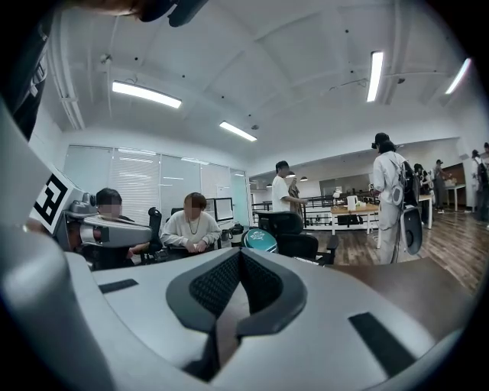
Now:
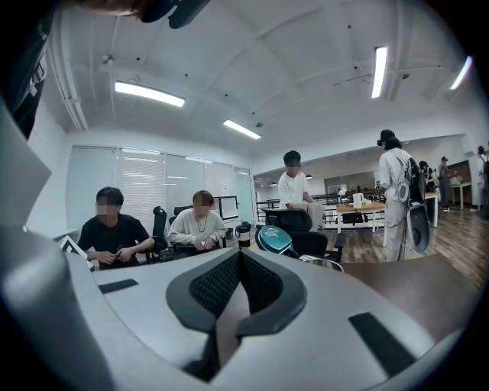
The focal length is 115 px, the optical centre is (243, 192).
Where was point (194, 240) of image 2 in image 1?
[185, 242]
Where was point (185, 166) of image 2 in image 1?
[180, 166]
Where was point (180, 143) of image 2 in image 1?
[176, 144]
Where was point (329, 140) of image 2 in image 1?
[324, 143]
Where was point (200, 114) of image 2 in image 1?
[197, 115]
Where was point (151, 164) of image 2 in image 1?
[147, 165]
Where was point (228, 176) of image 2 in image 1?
[223, 177]
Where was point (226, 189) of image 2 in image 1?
[222, 190]
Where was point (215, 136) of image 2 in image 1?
[211, 137]
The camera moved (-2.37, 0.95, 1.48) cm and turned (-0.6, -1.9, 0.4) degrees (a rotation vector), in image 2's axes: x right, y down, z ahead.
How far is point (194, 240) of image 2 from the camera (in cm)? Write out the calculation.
Match in image 1: (185, 242)
Lens distortion: too large to triangulate
Depth by eye ~ 110.5 cm
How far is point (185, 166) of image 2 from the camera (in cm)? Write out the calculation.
Match in image 1: (180, 166)
Lens distortion: too large to triangulate
Depth by eye ~ 275.8 cm
